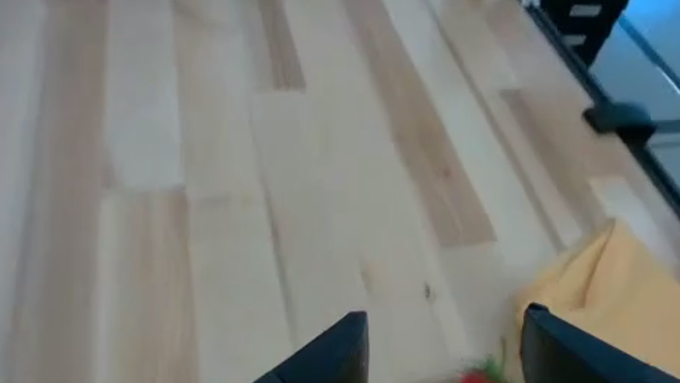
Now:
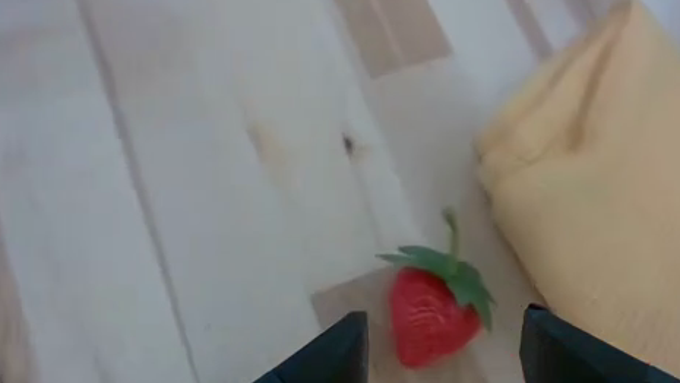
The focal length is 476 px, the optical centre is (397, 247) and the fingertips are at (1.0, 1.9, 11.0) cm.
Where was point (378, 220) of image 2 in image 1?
[446, 343]
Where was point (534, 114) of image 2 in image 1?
[554, 283]
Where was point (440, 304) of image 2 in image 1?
out of view
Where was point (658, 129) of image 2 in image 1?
[638, 301]
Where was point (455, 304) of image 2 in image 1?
out of view
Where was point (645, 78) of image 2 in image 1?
[628, 268]
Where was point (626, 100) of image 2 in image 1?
[615, 280]
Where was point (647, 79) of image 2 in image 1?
[629, 269]
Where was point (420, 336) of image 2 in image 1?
out of view
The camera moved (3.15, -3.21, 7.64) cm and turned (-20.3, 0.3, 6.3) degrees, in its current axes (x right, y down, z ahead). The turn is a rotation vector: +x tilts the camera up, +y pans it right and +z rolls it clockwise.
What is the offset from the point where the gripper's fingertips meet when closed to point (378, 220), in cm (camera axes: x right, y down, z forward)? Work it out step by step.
In image 1: (446, 343)
Lens distortion: small
Corrected for the turn = (446, 343) rotated by (20.3, -0.3, -6.3) degrees = (444, 167)
Shift in x = 444 - 378 = 66 px
Pixels from centre = 444 - 397 = 47 px
Depth = (focal length · move right - pixels from centre · move ahead) / shift = (476 · 3.15 - 47 · 7.64) / 66 = (1499.4 - 359.08) / 66 = 1140.32 / 66 = 17.3 cm
Right of the camera = (x - centre x) · depth / focal length = (378 - 397) · 17.3 / 476 = -0.7 cm
Down from the camera = (y - centre y) · depth / focal length = (220 - 247) · 17.3 / 476 = -1.0 cm
Offset = (right, down, depth) - fingertips = (-0.7, -1.0, 17.3) - (1.0, 1.9, 11.0) = (-1.7, -2.9, 6.3) cm
Would the fingertips close on that exact spot? no
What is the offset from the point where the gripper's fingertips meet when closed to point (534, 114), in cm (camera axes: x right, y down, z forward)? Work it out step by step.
In image 1: (554, 283)
Lens distortion: small
Corrected for the turn = (554, 283) rotated by (20.3, -0.3, -6.3) degrees = (552, 93)
Shift in y = 93 - 114 = -21 px
Pixels from centre = 93 - 247 = -154 px
Depth = (focal length · move down - pixels from centre · move ahead) / shift = (476 · (-3.21) - (-154) · 7.64) / (-21) = (-1527.96 - (-1176.56)) / (-21) = -351.4 / (-21) = 16.7 cm
Right of the camera = (x - centre x) · depth / focal length = (534 - 397) · 16.7 / 476 = 4.8 cm
Down from the camera = (y - centre y) · depth / focal length = (114 - 247) · 16.7 / 476 = -4.7 cm
Offset = (right, down, depth) - fingertips = (4.8, -4.7, 16.7) - (1.0, 1.9, 11.0) = (3.8, -6.6, 5.7) cm
Would the fingertips close on that exact spot? no
